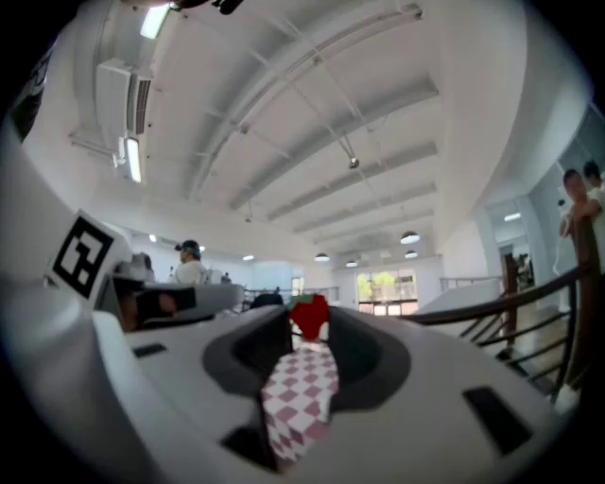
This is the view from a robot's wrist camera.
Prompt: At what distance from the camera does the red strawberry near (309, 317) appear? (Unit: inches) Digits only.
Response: 4.0

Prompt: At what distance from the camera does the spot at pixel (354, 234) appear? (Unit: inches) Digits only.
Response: 235.7

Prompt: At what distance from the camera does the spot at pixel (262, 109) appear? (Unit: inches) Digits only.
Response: 65.7

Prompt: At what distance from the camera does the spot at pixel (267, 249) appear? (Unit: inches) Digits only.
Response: 210.7

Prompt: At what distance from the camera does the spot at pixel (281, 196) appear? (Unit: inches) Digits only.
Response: 166.0

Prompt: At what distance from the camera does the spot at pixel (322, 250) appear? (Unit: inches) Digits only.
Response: 282.9

